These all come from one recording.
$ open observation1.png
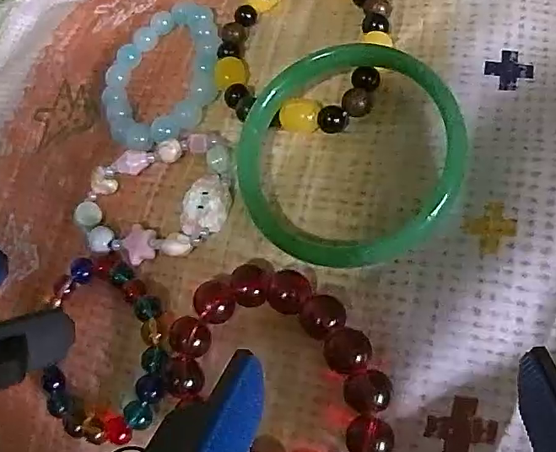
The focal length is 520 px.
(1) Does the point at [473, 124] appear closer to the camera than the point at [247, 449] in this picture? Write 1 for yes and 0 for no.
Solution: 0
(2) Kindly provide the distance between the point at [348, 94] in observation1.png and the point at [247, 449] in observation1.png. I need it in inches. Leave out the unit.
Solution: 4.5
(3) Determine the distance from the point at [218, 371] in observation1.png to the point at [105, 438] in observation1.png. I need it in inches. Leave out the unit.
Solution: 1.9
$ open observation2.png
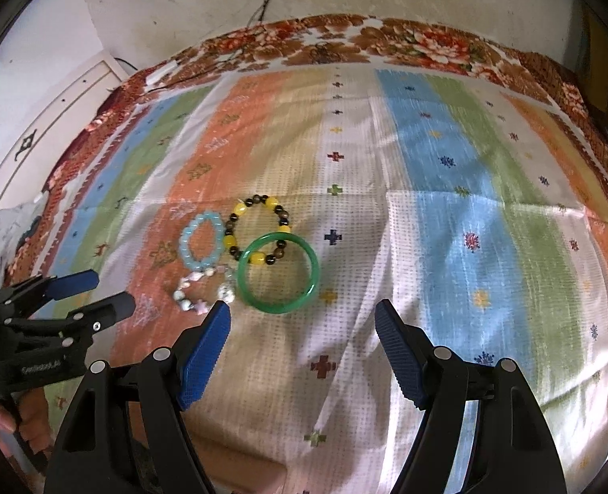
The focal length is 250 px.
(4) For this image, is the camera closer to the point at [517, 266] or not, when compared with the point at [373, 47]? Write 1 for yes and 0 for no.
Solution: 1
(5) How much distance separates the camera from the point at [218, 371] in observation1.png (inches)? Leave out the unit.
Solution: 6.0
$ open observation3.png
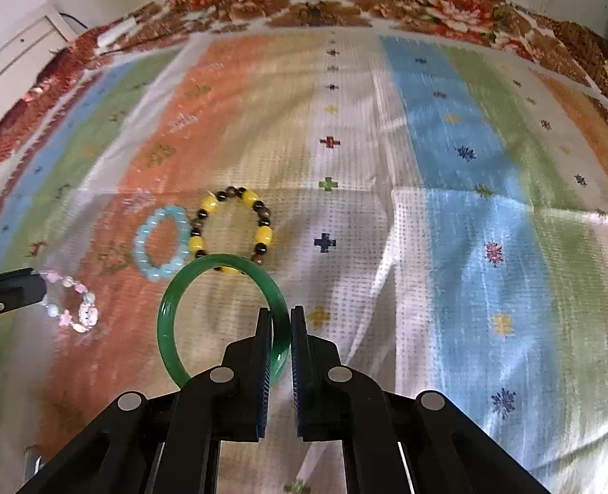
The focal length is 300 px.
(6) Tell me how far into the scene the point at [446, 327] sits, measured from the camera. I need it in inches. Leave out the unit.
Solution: 7.2
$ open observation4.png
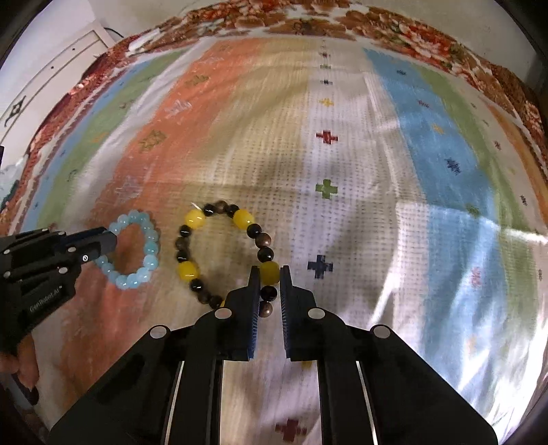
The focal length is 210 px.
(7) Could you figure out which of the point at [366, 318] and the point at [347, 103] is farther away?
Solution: point at [347, 103]
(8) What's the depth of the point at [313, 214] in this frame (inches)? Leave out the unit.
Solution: 5.6
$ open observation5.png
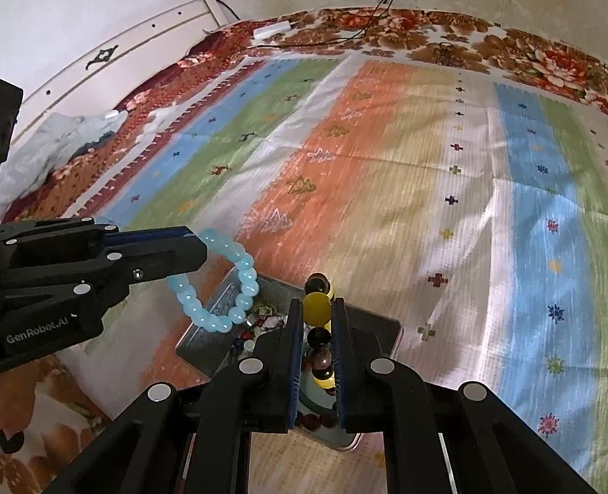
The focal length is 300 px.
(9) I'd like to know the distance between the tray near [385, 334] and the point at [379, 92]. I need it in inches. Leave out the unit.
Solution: 19.7
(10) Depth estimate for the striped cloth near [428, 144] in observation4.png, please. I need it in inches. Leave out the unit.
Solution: 6.6
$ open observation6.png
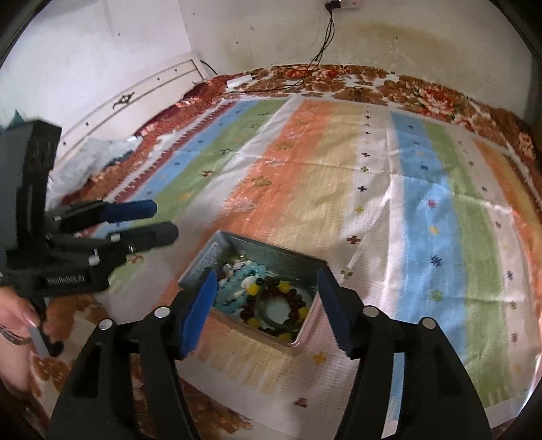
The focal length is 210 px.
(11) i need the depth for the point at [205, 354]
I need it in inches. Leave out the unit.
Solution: 8.0
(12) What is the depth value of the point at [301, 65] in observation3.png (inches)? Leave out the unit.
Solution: 14.7
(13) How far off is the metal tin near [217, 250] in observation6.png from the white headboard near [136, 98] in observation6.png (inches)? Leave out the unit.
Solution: 42.1
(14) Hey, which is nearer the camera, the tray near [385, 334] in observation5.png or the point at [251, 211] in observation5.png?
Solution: tray near [385, 334] in observation5.png
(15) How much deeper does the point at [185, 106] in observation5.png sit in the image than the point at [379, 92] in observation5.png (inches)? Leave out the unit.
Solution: 4.8
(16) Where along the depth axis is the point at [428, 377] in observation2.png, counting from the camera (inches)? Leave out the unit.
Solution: 2.6
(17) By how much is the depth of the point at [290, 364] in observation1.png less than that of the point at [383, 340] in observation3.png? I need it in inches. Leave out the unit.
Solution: 1.4
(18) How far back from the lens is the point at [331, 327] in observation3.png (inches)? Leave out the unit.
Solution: 7.5
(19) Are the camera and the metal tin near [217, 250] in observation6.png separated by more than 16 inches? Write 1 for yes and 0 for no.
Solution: 0
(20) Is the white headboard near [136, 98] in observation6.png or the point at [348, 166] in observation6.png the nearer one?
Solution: point at [348, 166] in observation6.png
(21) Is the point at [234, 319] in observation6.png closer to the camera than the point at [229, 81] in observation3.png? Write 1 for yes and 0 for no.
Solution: 1
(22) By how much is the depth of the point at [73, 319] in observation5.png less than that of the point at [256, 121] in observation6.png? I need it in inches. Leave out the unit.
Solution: 20.6
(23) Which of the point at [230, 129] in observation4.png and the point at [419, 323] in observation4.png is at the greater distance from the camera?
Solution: point at [230, 129] in observation4.png
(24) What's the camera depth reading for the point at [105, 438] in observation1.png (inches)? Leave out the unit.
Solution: 6.1
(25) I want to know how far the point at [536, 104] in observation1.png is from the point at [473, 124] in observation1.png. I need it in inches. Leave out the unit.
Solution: 0.8
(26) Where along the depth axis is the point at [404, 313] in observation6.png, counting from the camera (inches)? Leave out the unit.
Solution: 7.8
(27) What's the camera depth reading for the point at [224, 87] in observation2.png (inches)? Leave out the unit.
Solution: 18.3
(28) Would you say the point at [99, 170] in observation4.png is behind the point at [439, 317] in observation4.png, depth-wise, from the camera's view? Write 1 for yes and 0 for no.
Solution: 1
